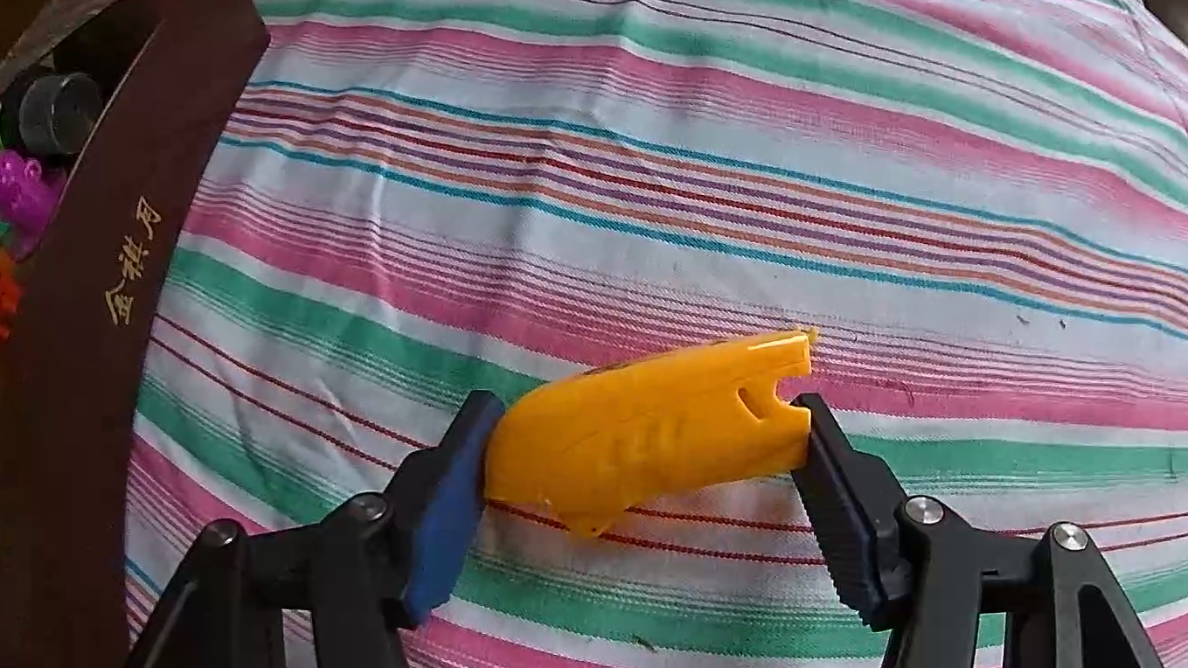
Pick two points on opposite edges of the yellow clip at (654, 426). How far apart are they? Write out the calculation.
Physical span: about 2.7 cm
Endpoints: (635, 362), (675, 492)
Apparent span = sqrt((675 - 635)^2 + (492 - 362)^2) = 136 px
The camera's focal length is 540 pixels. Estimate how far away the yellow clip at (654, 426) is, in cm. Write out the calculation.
Depth = focal length * physical span / apparent span = 540 * 2.7 / 136 = 10.7 cm
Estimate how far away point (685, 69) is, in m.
0.18
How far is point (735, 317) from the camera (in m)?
0.14
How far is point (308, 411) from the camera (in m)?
0.12
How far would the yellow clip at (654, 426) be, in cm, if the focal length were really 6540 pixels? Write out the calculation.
Depth = focal length * physical span / apparent span = 6540 * 2.7 / 136 = 129.8 cm
